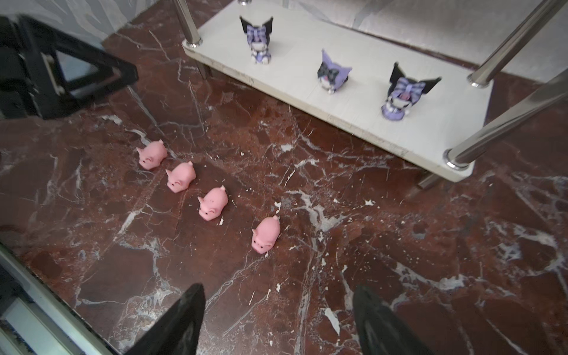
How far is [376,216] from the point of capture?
0.973 ft

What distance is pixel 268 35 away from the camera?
315 mm

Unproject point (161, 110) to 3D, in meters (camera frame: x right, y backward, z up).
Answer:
(-0.226, -0.397, 0.126)

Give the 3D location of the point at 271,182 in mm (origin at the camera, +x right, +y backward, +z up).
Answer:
(-8, -325, -5)

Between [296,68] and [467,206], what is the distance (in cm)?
33.2

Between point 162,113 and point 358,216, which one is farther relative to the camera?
point 162,113

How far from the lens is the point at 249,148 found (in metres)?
0.354

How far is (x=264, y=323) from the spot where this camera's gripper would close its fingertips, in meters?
0.190

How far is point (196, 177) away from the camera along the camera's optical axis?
33.2cm

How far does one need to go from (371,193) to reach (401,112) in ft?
0.379

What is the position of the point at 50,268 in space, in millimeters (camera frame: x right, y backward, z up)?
(-315, -279, -117)

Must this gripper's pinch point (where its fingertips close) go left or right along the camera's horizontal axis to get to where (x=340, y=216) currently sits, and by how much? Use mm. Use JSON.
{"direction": "right", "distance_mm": 96}

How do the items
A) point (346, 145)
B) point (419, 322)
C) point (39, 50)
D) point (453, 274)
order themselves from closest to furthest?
1. point (39, 50)
2. point (419, 322)
3. point (453, 274)
4. point (346, 145)

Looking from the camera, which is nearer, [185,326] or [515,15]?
[185,326]

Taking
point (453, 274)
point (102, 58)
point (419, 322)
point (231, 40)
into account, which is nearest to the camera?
point (102, 58)

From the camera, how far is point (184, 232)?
29.5cm

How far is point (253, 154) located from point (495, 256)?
37.1 centimetres

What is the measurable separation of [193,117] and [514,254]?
1.760 ft

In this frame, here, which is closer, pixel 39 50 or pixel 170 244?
pixel 39 50

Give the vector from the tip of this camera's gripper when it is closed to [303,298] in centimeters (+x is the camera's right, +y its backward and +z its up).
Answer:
(3.6, -16.1, -9.2)

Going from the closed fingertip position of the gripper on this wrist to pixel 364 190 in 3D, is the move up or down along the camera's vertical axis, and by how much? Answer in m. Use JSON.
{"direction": "up", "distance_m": 0.033}

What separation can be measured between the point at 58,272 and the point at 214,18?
1.583 feet

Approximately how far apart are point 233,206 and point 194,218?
0.060 metres

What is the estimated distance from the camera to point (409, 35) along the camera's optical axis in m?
0.476

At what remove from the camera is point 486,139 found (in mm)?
215

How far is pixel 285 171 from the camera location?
1.089ft

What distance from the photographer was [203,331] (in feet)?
0.799
